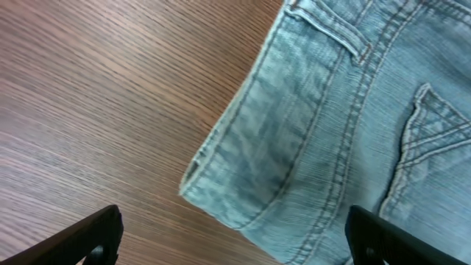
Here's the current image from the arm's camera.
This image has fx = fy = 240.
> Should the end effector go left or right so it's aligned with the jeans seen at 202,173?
left
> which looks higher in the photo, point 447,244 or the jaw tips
the jaw tips
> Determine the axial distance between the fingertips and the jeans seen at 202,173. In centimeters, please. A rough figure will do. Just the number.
2
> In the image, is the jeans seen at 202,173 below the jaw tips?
no
